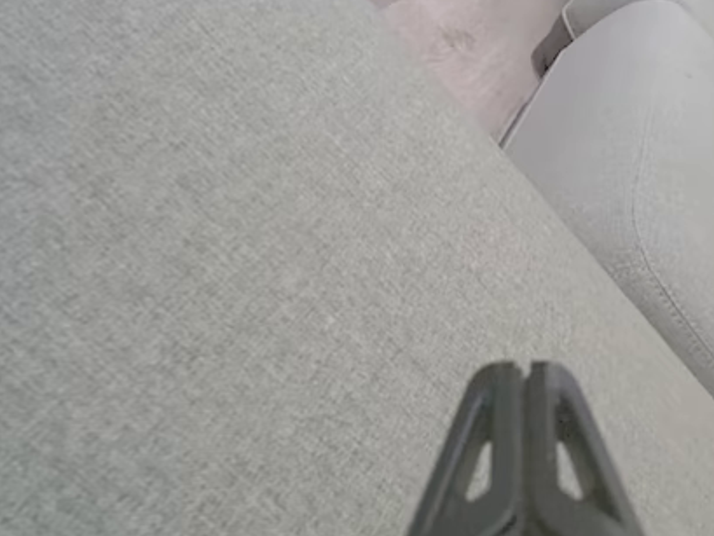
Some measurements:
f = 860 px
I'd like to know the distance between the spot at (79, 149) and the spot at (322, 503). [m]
0.092
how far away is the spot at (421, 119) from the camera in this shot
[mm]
341
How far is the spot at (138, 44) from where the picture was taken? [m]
0.233
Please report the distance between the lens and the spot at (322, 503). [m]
0.182
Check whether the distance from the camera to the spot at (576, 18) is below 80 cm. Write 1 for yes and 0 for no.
0
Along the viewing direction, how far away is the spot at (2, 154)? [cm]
18.2
